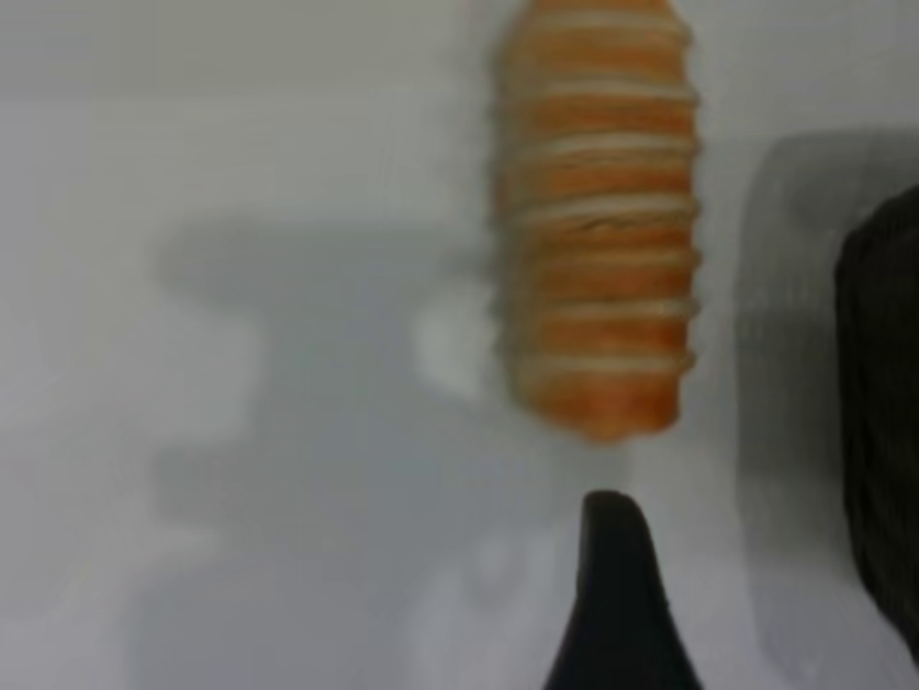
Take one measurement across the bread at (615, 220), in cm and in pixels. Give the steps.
Physical span ≈ 6.2 cm
Opposite edges: (497, 220), (694, 220)
Apparent span = 694 - 497 = 197 px
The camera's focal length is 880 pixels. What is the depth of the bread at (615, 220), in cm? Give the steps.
Distance from the camera = focal length × physical span / apparent span = 880 × 6.2 / 197 = 27.7 cm
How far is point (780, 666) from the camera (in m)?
0.320
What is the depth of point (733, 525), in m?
0.316
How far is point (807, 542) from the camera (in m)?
0.321
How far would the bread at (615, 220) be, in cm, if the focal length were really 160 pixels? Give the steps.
Distance from the camera = focal length × physical span / apparent span = 160 × 6.2 / 197 = 5.0 cm
